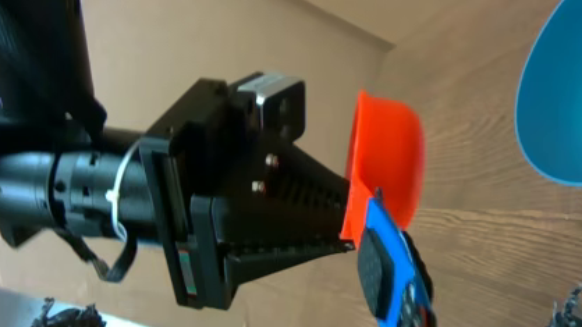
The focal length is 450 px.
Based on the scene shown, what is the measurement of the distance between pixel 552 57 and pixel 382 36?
67.8 centimetres

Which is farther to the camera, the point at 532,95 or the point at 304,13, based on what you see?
the point at 304,13

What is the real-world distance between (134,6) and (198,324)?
2.187ft

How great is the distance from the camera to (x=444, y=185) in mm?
584

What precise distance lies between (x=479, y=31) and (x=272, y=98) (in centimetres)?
51.0

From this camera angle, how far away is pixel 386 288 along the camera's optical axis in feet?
0.323

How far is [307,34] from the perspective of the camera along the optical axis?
3.308ft

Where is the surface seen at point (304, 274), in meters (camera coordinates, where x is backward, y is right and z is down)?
(-0.998, 0.031, 0.246)

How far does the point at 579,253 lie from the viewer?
347mm

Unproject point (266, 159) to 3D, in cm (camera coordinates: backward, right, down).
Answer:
(-21.2, -1.1, -0.2)

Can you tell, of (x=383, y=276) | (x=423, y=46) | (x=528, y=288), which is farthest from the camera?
(x=423, y=46)

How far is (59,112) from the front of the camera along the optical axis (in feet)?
0.694

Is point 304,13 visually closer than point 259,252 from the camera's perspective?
No

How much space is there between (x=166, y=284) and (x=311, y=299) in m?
0.295

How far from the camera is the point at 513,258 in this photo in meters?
0.418

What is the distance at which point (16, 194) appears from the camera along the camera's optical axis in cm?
21.5

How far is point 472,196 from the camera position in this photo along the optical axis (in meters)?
0.516

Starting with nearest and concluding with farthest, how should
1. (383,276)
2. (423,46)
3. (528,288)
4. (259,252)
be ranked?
(383,276) < (259,252) < (528,288) < (423,46)

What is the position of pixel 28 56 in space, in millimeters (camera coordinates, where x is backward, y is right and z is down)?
(-194, -107, -44)

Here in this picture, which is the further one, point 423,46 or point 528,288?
point 423,46

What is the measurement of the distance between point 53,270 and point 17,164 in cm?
77.5

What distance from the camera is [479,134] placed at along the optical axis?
1.802 feet

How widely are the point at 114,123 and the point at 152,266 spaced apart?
0.982 feet
